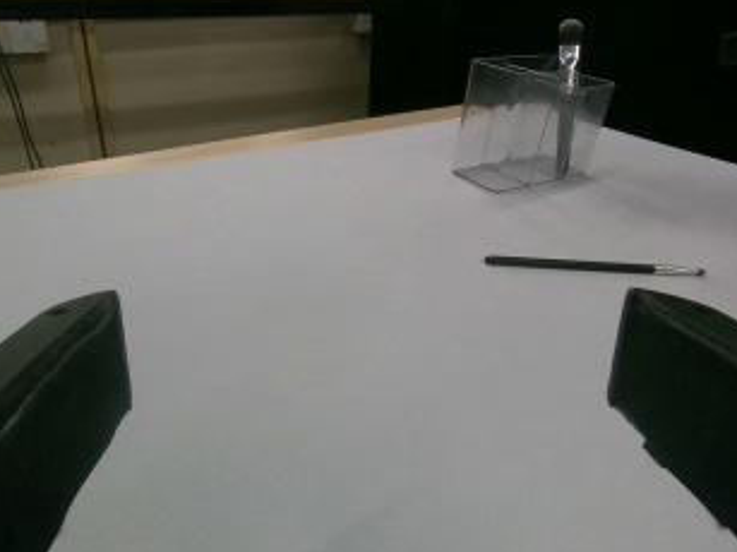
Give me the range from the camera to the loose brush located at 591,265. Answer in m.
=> Close to 0.363 meters.
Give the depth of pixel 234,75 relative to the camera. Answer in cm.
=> Approximately 156.8 centimeters.
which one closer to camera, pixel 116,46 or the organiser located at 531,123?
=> The organiser located at 531,123 is nearer.
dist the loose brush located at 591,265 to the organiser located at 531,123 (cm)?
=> They're about 14.1 centimeters apart.
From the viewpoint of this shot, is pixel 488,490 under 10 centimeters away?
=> No
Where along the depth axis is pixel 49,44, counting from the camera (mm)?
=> Roughly 1199 millimeters.
